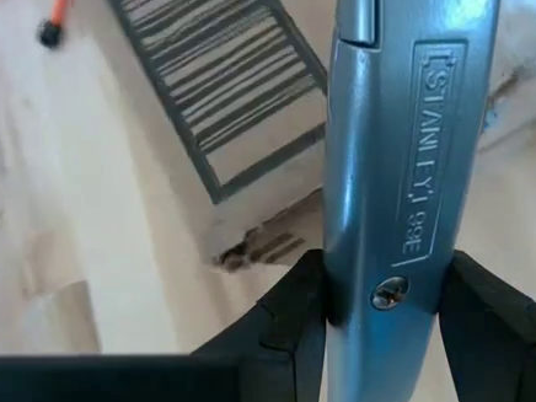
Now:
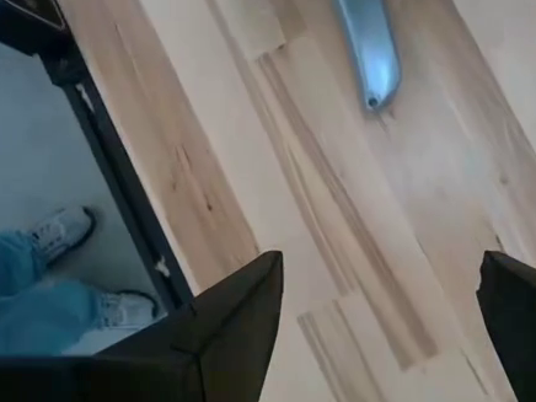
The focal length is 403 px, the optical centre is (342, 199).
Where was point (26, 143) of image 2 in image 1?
out of view
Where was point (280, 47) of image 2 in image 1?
out of view
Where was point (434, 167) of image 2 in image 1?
out of view
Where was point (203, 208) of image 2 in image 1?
out of view
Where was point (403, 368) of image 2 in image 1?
out of view
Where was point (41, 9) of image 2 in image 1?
out of view
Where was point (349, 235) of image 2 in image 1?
out of view
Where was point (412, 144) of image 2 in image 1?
out of view
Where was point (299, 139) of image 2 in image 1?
out of view
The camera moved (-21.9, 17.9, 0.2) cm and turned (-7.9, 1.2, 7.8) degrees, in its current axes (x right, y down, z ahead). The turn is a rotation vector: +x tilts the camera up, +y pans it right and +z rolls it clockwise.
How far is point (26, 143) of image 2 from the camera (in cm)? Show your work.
Same point in image 1: out of view, so can't triangulate
Estimated depth ≈ 84.5 cm
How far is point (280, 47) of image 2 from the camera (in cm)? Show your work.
Same point in image 1: out of view, so can't triangulate
Estimated depth ≈ 25.4 cm
